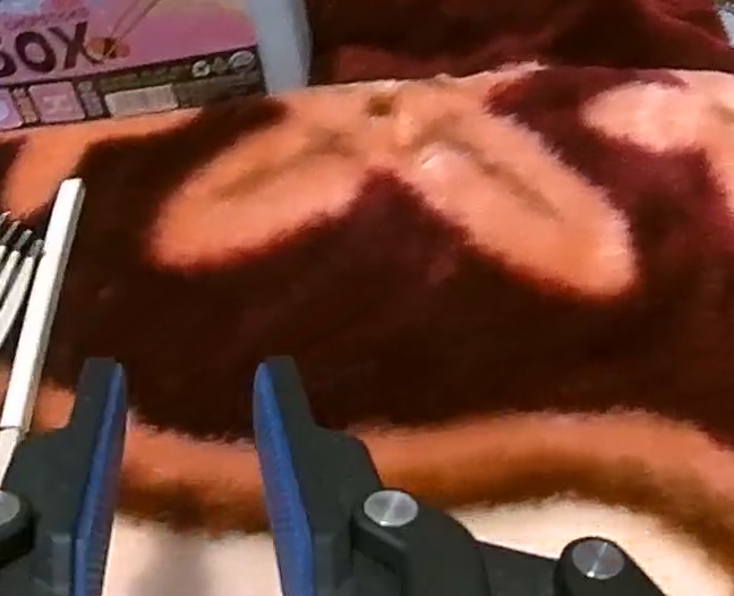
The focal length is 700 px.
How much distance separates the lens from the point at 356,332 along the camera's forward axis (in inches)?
6.83

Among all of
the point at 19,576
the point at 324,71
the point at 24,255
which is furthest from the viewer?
the point at 324,71

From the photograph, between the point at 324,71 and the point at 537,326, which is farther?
the point at 324,71

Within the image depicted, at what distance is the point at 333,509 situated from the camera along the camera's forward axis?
0.287 ft

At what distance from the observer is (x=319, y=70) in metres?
0.270

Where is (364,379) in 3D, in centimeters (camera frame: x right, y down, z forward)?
(0.0, 1.9, 16.5)

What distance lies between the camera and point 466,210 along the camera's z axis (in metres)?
0.195

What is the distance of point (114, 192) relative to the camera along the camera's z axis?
0.694 feet

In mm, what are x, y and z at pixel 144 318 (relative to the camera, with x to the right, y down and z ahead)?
(-59, 6, 180)

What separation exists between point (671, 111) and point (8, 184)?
0.229 meters

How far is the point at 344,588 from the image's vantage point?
77 mm

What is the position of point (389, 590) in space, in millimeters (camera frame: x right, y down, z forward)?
(4, 35, 78)

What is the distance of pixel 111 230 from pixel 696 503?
0.583 feet

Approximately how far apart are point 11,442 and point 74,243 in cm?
7.1

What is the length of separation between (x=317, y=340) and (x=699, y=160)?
0.130m

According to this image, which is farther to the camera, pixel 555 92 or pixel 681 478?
pixel 555 92

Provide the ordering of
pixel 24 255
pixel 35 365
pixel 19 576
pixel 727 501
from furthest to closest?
pixel 24 255 > pixel 35 365 > pixel 727 501 > pixel 19 576

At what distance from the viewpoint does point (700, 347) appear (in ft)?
0.528

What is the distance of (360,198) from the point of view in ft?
0.661

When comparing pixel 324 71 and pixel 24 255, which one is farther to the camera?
pixel 324 71

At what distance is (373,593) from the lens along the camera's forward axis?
3.06 inches

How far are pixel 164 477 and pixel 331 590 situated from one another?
0.086 meters

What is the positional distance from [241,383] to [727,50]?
221mm
